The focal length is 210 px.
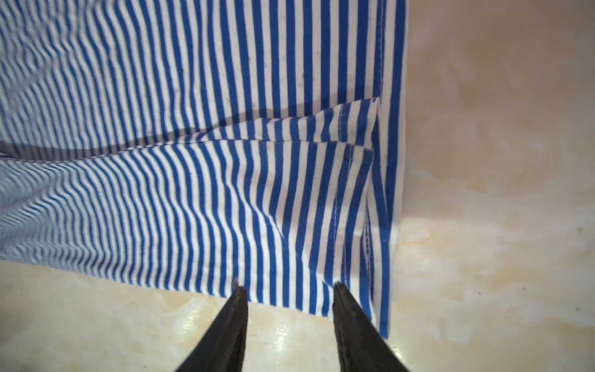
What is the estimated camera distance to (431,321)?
5.13 inches

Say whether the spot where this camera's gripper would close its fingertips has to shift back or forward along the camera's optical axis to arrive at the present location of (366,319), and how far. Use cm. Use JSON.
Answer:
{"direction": "back", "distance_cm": 2.0}

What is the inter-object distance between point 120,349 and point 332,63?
33.6 centimetres

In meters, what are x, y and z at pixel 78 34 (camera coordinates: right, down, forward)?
(-0.152, -0.097, 0.148)

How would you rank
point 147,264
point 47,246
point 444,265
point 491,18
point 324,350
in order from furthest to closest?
1. point 47,246
2. point 147,264
3. point 324,350
4. point 444,265
5. point 491,18

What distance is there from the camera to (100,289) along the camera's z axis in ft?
0.70

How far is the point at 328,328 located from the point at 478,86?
0.16 metres

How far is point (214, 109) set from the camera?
0.13m

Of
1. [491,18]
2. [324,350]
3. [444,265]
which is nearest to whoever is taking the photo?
[491,18]

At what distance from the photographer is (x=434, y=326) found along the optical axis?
0.13 meters

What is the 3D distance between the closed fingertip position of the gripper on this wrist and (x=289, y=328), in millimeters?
86

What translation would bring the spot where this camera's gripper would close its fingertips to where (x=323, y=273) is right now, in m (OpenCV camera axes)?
(0.020, 0.005, 0.040)

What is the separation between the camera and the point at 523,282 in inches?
4.42

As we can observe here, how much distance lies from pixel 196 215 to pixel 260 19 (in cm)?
12.8

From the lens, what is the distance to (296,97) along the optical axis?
120 millimetres

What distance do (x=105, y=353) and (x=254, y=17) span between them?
0.36 meters

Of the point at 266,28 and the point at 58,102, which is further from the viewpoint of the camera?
the point at 58,102

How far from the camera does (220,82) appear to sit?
0.423ft

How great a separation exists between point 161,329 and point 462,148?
10.91 inches

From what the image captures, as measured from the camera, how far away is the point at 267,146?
0.13 m

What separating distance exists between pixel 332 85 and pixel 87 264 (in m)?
0.27

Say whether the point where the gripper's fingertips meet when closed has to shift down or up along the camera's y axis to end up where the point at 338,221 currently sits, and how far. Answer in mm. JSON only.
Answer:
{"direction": "up", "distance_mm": 28}

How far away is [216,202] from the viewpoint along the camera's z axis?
15.0 centimetres

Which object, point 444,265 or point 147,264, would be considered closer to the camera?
point 444,265

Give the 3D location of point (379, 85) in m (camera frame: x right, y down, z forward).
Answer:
(0.046, -0.046, 0.108)

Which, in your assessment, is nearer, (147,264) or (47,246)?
(147,264)

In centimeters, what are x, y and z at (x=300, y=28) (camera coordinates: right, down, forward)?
(0.5, -7.6, 11.1)
